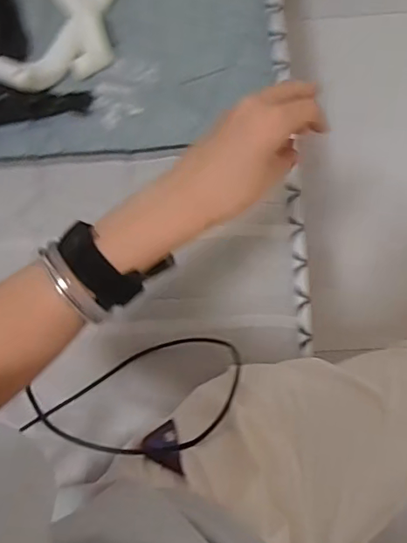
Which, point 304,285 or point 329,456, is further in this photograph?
point 304,285

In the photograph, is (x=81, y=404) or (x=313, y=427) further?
(x=81, y=404)

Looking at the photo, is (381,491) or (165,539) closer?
(165,539)

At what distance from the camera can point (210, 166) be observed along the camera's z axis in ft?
1.06

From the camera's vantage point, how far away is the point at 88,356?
612mm

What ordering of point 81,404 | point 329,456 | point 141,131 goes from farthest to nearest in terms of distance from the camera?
point 141,131 → point 81,404 → point 329,456

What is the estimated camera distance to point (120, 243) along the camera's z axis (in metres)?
0.31

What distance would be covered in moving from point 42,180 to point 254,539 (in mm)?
507

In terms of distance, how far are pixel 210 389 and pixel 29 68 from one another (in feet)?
1.57

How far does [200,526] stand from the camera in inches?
14.61

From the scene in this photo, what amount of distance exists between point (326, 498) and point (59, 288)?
341mm

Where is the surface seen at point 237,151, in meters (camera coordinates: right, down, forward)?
(0.022, -0.077, 0.323)

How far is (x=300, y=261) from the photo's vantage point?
2.084 feet

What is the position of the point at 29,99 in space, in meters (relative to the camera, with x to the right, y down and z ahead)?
(-0.229, -0.227, 0.687)

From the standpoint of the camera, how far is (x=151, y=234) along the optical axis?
320 mm

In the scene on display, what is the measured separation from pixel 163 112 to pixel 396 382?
46.1 cm

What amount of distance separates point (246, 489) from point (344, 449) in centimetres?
12.5

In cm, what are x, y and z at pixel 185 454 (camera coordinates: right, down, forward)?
(-1.5, 16.6, 45.7)

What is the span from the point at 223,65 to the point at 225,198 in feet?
1.47

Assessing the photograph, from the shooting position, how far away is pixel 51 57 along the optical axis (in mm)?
701

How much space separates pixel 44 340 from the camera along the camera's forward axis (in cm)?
31.6

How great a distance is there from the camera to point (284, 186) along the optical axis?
2.107 feet

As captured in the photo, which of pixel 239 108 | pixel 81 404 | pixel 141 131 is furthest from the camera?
pixel 141 131
